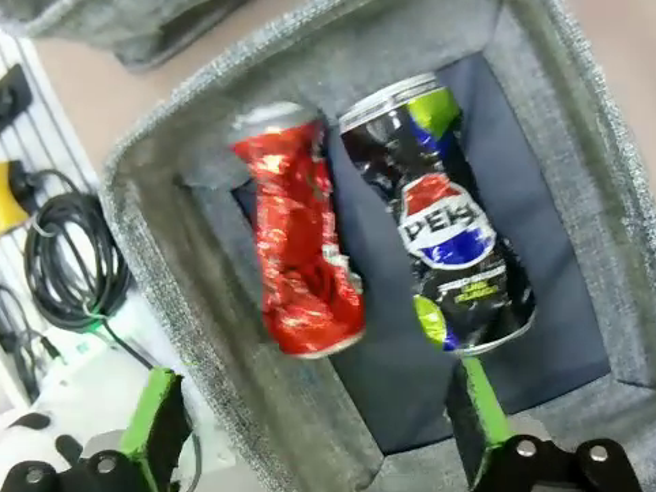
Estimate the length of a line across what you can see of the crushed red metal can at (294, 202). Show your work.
Physical size ~ 13.6 cm
Opposite edges: (276, 103), (322, 356)
Size in pixels = sqrt((322 - 276)**2 + (356 - 103)**2) = 257 px
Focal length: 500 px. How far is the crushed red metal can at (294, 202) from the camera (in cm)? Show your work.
Distance from the camera = focal length * physical size / size in pixels = 500 * 13.6 / 257 = 26.5 cm
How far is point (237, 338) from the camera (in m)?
0.277
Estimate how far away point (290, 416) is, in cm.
29.0
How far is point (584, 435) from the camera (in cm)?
24.6
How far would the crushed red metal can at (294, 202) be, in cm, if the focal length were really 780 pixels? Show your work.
Distance from the camera = focal length * physical size / size in pixels = 780 * 13.6 / 257 = 41.3 cm
